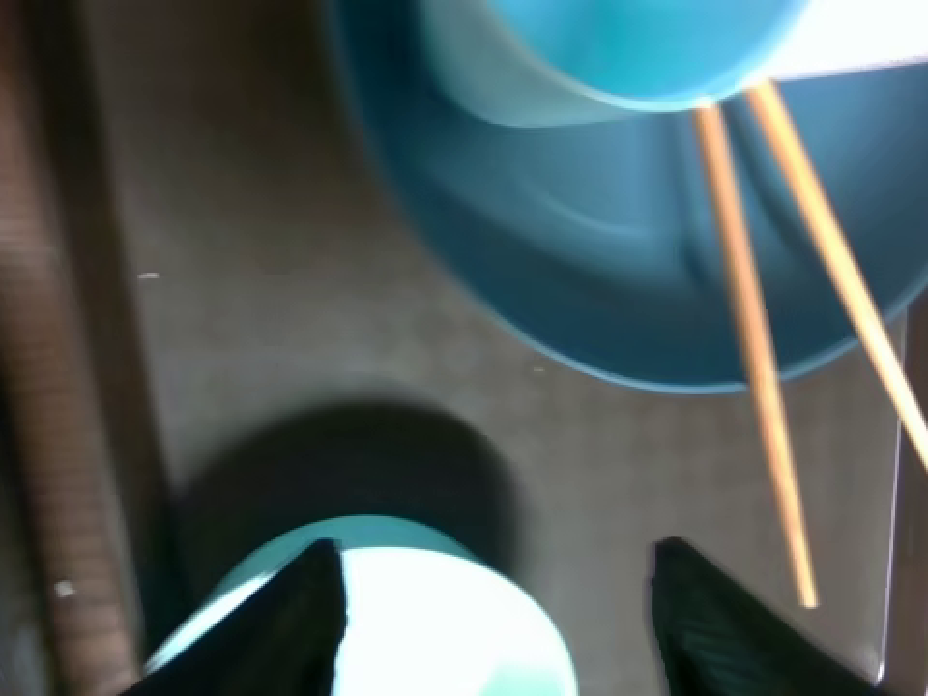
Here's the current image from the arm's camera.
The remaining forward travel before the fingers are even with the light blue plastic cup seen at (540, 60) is 4 cm.
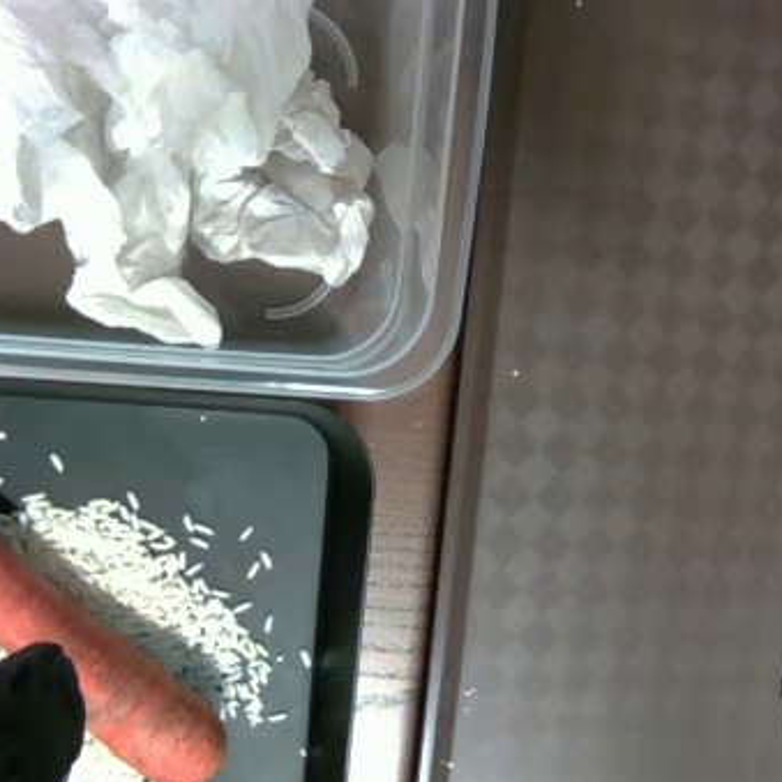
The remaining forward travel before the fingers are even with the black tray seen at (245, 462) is 15 cm.
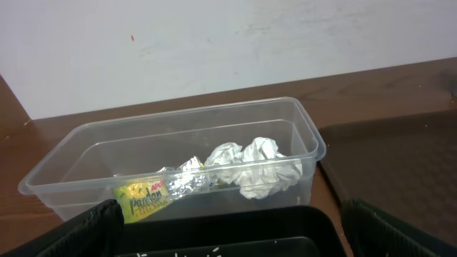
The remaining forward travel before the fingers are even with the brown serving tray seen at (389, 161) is 20 cm.
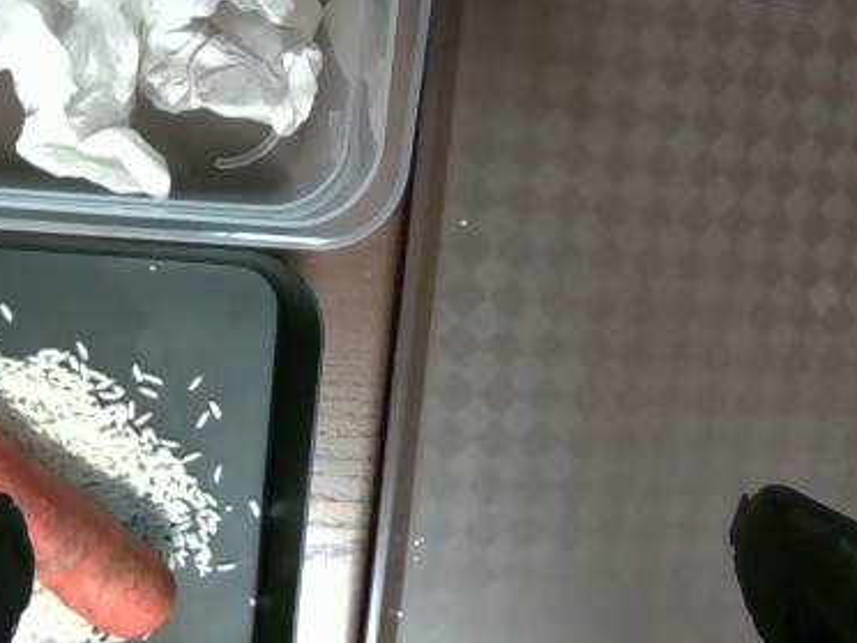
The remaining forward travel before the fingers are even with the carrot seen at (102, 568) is 9 cm.
